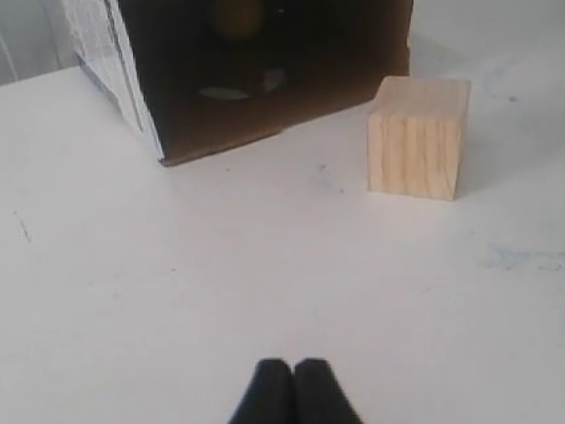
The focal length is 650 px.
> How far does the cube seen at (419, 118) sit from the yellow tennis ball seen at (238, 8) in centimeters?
Approximately 15.5 cm.
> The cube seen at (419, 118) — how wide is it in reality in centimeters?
About 5.9 cm, judging by the image.
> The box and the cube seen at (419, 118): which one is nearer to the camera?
the cube
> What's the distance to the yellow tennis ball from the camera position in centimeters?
Estimated at 46.5 cm.
